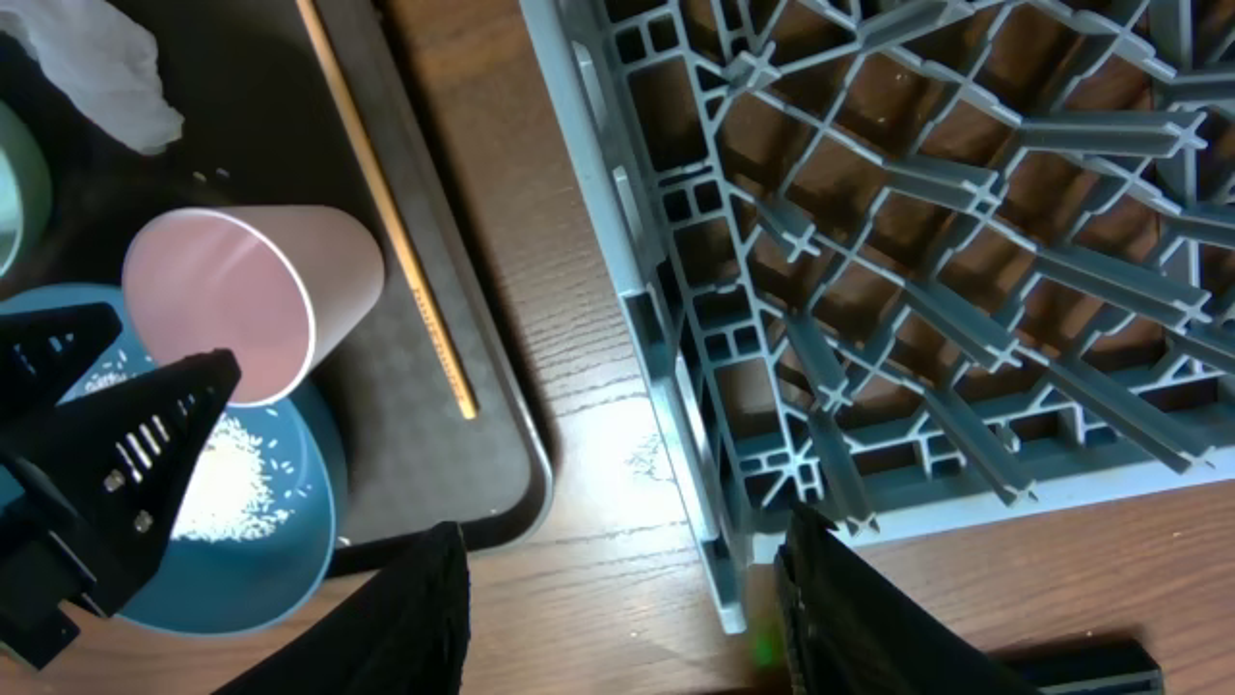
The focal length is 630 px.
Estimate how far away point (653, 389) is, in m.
0.206
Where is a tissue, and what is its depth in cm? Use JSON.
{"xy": [91, 49], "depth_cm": 27.8}
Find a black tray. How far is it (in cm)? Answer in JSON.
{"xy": [263, 145], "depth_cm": 29.3}
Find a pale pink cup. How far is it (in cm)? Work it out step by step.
Position in the image: (251, 280)
Edges: (252, 207), (252, 404)
Size in pixels = 404 - 207 = 197 px
Actual size ≈ 7.6 cm
Distance from the camera = focal length · actual size / size in pixels = 630 · 7.6 / 197 = 24.3 cm
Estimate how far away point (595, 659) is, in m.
0.385
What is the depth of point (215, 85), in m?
0.286
